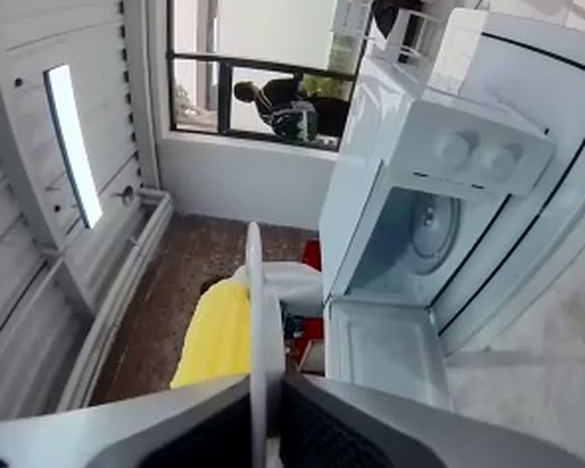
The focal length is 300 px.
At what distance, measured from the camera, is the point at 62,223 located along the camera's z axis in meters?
2.18

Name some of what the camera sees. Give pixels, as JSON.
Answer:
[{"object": "plate", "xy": [254, 304]}, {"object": "corn", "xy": [207, 334]}]

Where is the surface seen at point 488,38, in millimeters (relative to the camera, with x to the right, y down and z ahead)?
(417, -409, 501)

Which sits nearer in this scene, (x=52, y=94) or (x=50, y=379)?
(x=52, y=94)

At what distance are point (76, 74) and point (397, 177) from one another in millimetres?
2781

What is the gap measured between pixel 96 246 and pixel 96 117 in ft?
4.36

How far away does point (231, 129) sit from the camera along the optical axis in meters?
3.68

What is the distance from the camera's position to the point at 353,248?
0.54m

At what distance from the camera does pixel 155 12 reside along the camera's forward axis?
2.51 m

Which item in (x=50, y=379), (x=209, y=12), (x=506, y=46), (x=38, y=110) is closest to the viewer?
(x=506, y=46)

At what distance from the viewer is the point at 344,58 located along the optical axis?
3.09 meters

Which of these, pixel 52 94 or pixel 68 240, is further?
pixel 68 240

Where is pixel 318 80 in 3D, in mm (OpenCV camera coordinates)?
(307, -1776, 3218)

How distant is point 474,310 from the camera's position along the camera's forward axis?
51.3cm

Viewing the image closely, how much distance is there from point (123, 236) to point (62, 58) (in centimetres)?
222.5

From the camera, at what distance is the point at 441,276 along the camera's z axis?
57.6 cm

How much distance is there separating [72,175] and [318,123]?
204.2 cm

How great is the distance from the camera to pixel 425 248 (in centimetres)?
63.8
